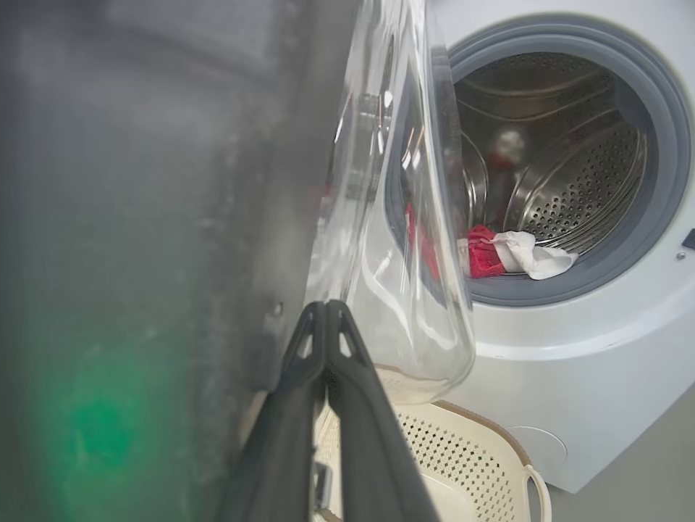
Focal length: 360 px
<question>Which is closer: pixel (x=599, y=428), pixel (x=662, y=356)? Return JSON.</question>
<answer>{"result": "pixel (x=662, y=356)"}</answer>
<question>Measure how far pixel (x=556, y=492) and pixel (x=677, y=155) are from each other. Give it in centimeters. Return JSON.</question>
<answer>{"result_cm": 55.2}</answer>
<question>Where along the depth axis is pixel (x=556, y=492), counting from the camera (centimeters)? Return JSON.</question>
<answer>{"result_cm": 59.3}</answer>
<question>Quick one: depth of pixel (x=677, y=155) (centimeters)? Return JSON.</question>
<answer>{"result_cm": 37.3}</answer>
